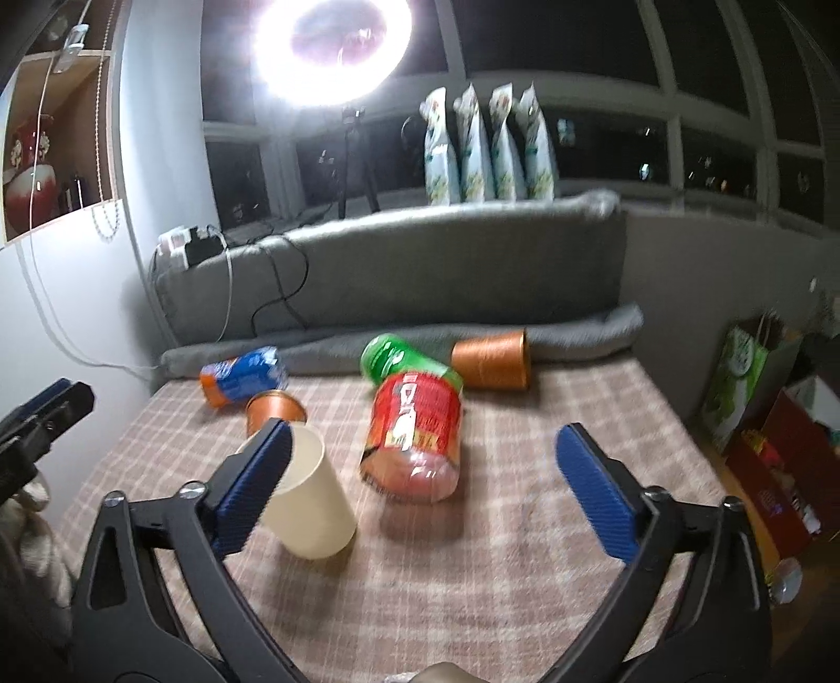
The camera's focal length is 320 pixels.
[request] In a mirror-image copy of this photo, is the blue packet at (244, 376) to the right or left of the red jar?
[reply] right
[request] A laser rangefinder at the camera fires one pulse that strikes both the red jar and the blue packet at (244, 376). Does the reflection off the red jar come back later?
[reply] no
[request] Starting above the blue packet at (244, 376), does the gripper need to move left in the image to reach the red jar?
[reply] no
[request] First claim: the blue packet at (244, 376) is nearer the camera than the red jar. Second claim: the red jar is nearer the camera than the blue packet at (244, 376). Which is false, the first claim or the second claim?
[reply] the first claim
